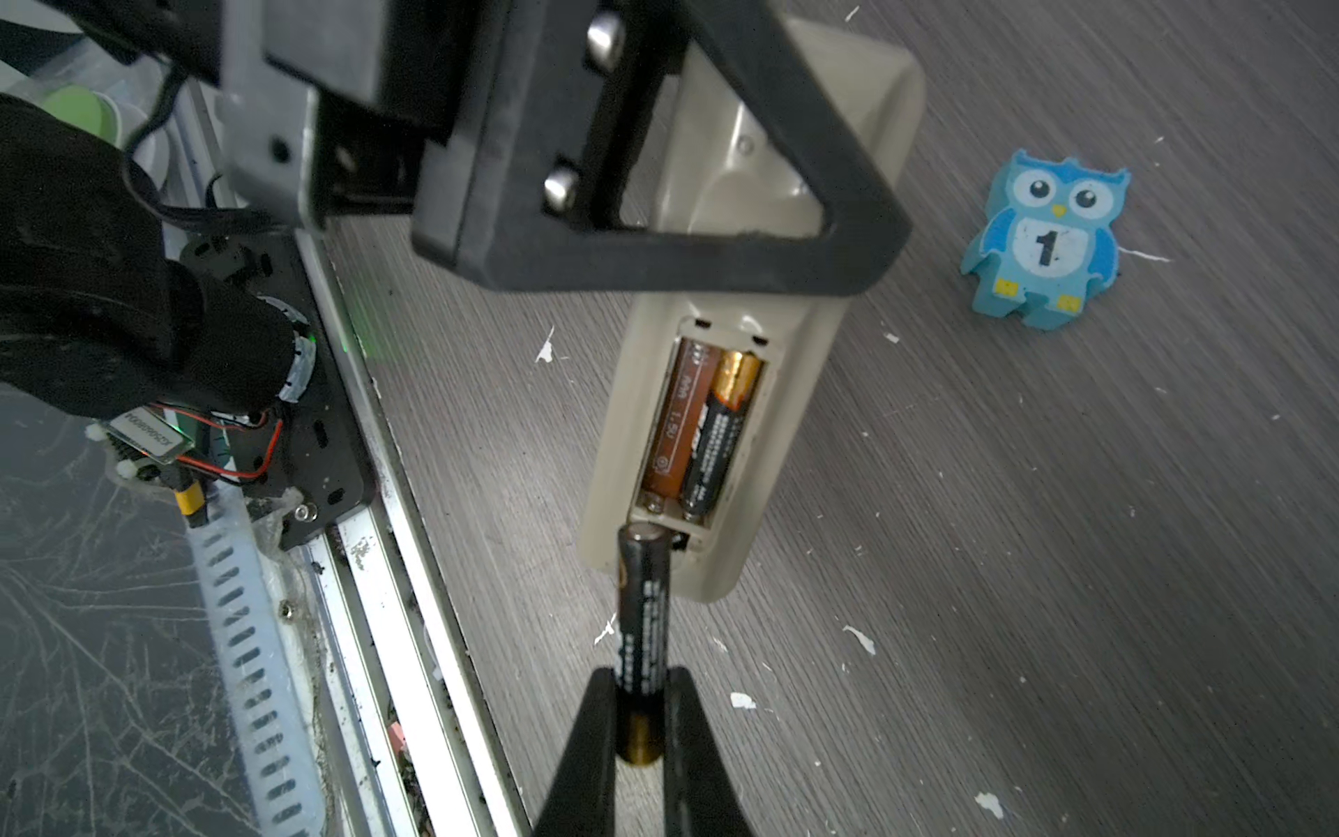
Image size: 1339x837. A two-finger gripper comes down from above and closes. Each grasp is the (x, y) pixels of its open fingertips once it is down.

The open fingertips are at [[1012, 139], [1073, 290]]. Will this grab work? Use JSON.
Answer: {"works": false, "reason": "finger_hits_object"}

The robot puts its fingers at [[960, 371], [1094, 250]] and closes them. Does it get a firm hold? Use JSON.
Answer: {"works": false, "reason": "finger_hits_object"}

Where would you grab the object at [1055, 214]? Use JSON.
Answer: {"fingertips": [[947, 229], [1124, 270]]}

